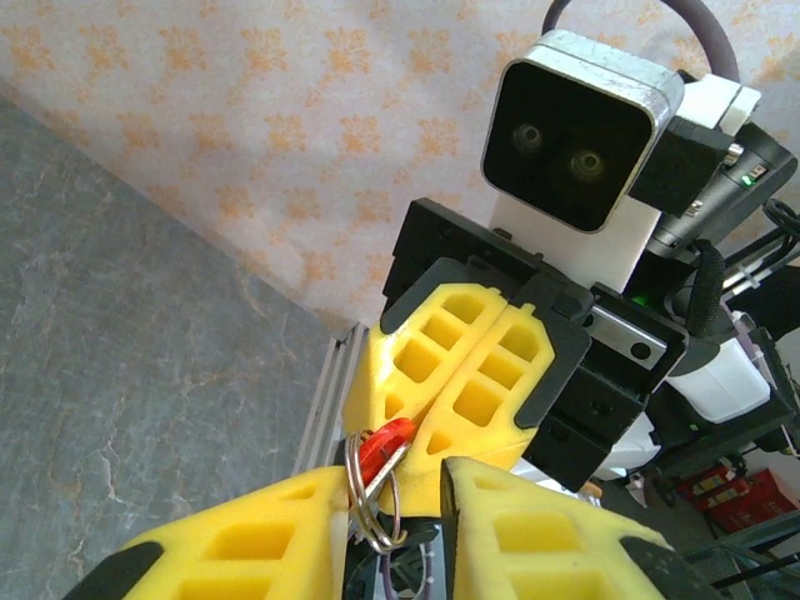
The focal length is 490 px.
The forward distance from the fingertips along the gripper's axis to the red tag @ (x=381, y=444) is 1.1cm.
